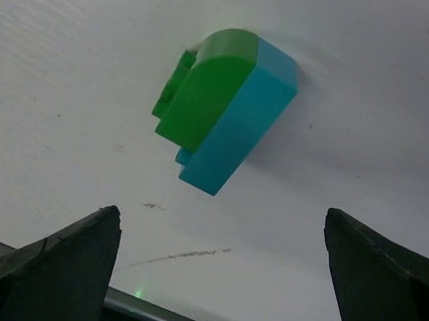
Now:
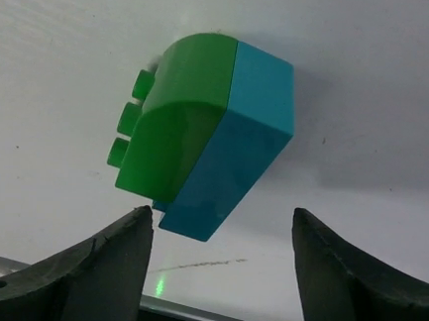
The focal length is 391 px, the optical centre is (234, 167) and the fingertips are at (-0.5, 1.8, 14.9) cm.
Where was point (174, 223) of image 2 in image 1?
[193, 173]
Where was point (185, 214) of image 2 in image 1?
[206, 160]
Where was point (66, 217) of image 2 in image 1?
[79, 193]
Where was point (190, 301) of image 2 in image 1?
[168, 303]
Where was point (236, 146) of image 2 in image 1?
[256, 96]
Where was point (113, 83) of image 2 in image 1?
[158, 62]
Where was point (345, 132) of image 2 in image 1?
[327, 120]
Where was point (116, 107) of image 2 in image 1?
[158, 80]
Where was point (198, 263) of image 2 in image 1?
[187, 252]
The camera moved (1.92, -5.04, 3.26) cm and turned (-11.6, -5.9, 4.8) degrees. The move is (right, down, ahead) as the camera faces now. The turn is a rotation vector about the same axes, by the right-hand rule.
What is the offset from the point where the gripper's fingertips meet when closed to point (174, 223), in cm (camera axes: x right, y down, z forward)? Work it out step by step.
Same point in image 1: (193, 173)
Lens distortion: small
With the camera's turn undone = (193, 173) rotated by (11.6, 5.9, -4.8) degrees = (230, 95)
Parallax in y = 95 - 223 = -128 px
Pixels from centre = 95 - 167 = -72 px
Depth = (focal length * move down - pixels from centre * move ahead) / parallax = (391 * (-5.04) - (-72) * 3.26) / (-128) = (-1970.64 - (-234.72)) / (-128) = -1735.92 / (-128) = 13.6 cm
Right of the camera = (x - centre x) * depth / focal length = (174 - 234) * 13.6 / 391 = -2.1 cm
Down from the camera = (y - centre y) * depth / focal length = (223 - 167) * 13.6 / 391 = 1.9 cm
From the fingertips = (right, down, depth) - fingertips = (-2.1, 1.9, 13.6) - (-0.5, 1.8, 14.9) = (-1.6, 0.1, -1.3) cm
Would closing now pinch that exact spot? yes
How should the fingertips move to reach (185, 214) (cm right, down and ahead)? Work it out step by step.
Same point in image 1: (206, 160)
Lens distortion: small
With the camera's turn undone = (206, 160) rotated by (11.6, 5.9, -4.8) degrees = (242, 80)
Parallax in y = 80 - 214 = -134 px
Pixels from centre = 80 - 167 = -87 px
Depth = (focal length * move down - pixels from centre * move ahead) / parallax = (391 * (-5.04) - (-87) * 3.26) / (-134) = (-1970.64 - (-283.62)) / (-134) = -1687.02 / (-134) = 12.6 cm
Right of the camera = (x - centre x) * depth / focal length = (185 - 234) * 12.6 / 391 = -1.6 cm
Down from the camera = (y - centre y) * depth / focal length = (214 - 167) * 12.6 / 391 = 1.5 cm
From the fingertips = (right, down, depth) - fingertips = (-1.6, 1.5, 12.6) - (-0.5, 1.8, 14.9) = (-1.1, -0.3, -2.3) cm
Would closing now pinch that exact spot? no
